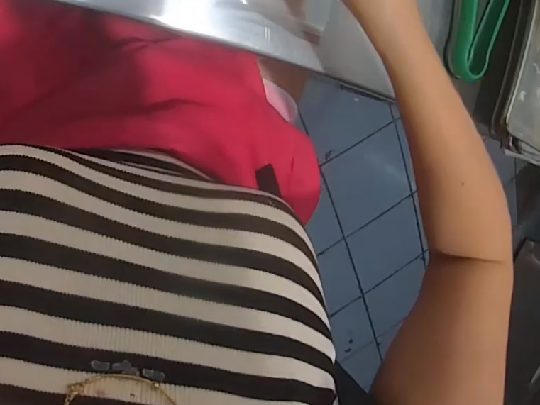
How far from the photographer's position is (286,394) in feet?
0.640

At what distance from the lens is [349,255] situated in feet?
4.964

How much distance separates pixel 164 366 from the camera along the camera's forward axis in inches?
7.05

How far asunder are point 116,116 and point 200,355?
243 mm

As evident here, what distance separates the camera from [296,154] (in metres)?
0.463

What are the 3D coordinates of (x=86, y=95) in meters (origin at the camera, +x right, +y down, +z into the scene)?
(-0.168, -0.097, 0.369)

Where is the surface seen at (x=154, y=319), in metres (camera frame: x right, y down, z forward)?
(-0.051, 0.055, 0.192)

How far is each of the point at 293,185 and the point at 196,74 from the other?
15.4cm

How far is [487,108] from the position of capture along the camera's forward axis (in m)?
0.426

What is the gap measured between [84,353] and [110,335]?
1.5 cm

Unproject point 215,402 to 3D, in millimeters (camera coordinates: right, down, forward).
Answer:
(-21, 88, 177)

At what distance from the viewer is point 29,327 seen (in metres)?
0.161

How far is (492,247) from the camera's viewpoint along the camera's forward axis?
28.9cm

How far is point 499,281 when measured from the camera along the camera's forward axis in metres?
0.285

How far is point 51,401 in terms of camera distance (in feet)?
0.471
